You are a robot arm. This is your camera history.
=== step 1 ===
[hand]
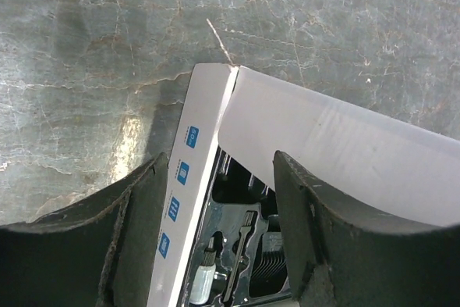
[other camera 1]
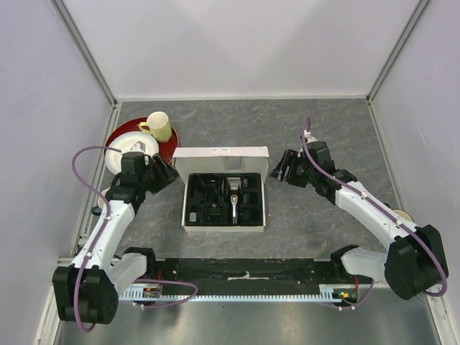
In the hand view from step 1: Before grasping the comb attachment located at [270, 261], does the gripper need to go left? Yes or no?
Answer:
No.
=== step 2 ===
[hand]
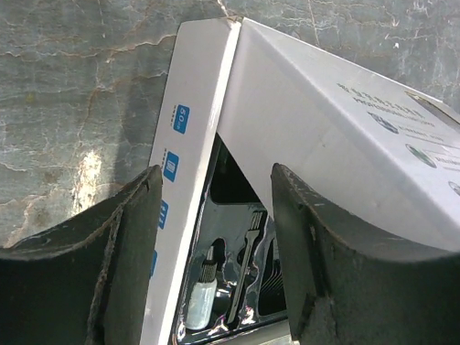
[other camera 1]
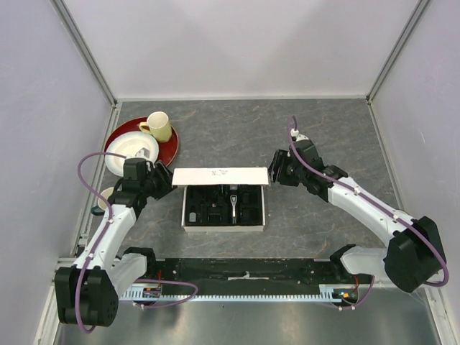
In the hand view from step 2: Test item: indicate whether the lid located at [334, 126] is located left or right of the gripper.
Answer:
Right.
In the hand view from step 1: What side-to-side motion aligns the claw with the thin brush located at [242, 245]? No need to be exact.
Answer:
2 cm right.
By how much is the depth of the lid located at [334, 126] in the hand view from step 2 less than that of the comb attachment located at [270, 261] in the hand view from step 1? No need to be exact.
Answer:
15 cm.
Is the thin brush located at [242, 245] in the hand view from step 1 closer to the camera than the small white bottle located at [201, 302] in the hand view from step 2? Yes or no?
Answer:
No.
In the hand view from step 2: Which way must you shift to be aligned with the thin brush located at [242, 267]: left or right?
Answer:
Right.
